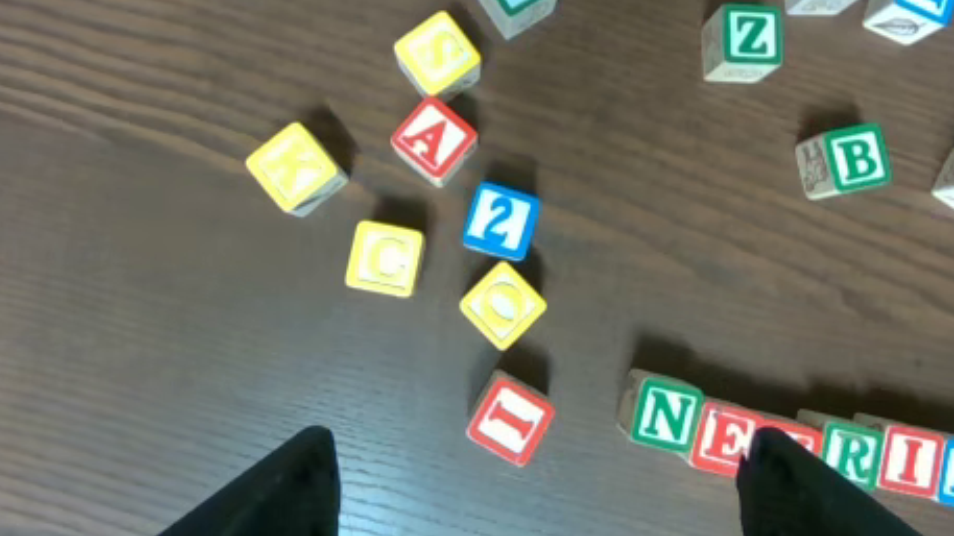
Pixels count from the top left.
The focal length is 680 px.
If fog creeps into the image from the bottom edge, which of the yellow-faced block at (504, 307) or the yellowish block at (435, 51) is swallowed first?
Answer: the yellow-faced block
Rotating the picture 90 degrees counterclockwise, which would sit farther right, the yellowish block at (435, 51) or the yellow-faced block at (504, 307)?
Answer: the yellow-faced block
